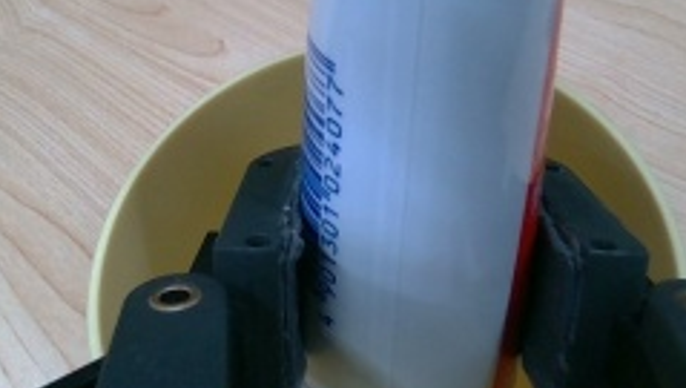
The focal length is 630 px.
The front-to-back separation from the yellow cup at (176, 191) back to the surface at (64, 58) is 6.9 inches.
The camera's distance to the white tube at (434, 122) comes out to 2.6 inches.
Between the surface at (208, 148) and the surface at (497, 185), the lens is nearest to the surface at (497, 185).
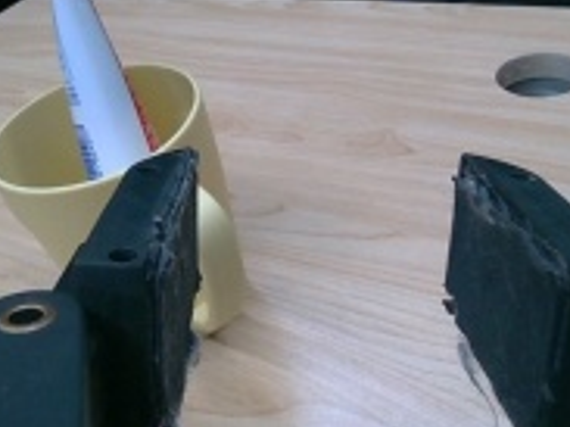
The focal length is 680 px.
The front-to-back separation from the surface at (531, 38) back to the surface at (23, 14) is 9.7 inches.
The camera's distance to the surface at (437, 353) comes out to 10.6 inches.
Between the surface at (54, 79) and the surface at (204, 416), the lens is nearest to the surface at (204, 416).
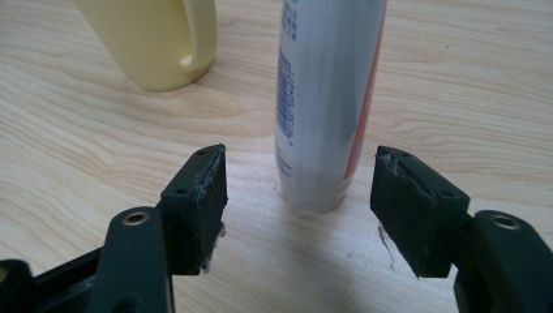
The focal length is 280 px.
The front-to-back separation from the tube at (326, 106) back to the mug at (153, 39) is 3.3 inches.
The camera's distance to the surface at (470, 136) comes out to 6.7 inches.
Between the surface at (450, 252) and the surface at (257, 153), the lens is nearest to the surface at (450, 252).
